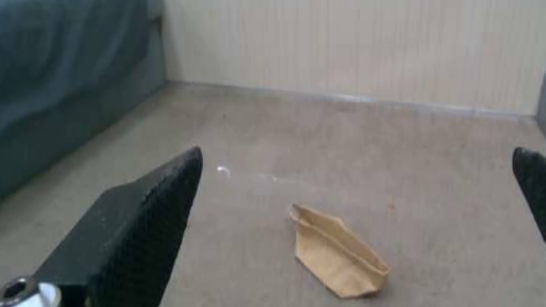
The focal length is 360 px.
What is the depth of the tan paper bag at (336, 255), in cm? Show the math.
Actual size ≈ 19.8 cm
Endpoints: (291, 211), (374, 292)
Size in the image = √((374 - 291)² + (292 - 211)²) = 116 px
Distance from the camera = focal length × actual size / size in the image = 360 × 19.8 / 116 = 61.4 cm
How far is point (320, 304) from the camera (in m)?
0.532
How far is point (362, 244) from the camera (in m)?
0.558
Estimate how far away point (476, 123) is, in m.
1.031
